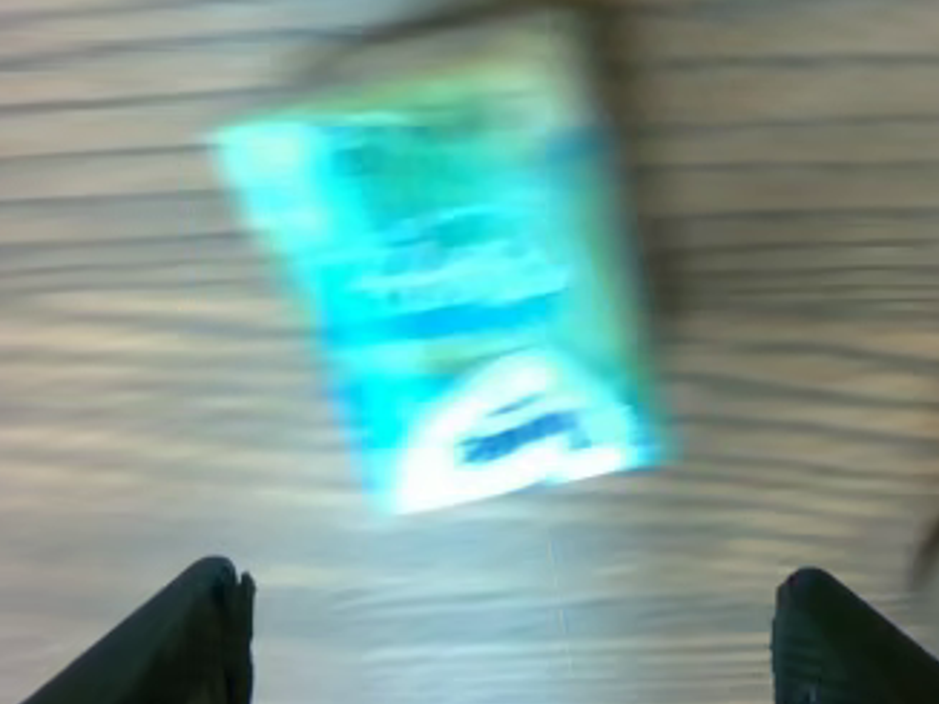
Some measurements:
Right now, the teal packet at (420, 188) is 64mm from the gripper tips.
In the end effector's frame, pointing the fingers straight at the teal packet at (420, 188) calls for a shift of 17mm left and 26mm up.
